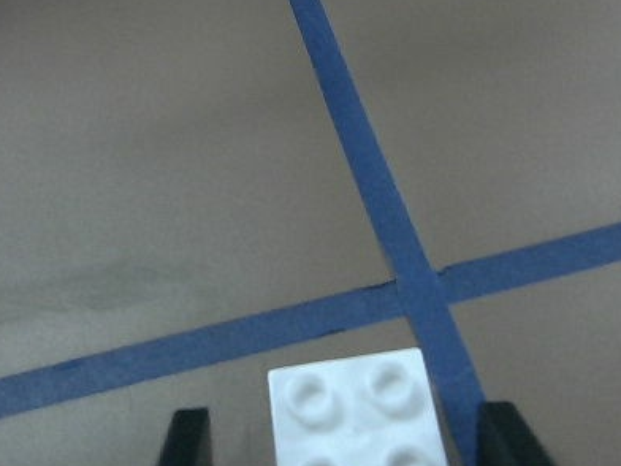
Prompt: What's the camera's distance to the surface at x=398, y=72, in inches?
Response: 8.8in.

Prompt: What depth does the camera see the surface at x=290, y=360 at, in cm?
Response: 17.5cm.

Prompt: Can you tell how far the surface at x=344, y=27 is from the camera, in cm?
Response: 23.6cm.

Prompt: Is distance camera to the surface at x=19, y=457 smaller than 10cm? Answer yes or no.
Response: No.

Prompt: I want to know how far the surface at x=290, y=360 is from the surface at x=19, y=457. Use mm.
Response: 64mm.

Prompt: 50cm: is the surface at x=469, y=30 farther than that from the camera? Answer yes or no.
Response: No.

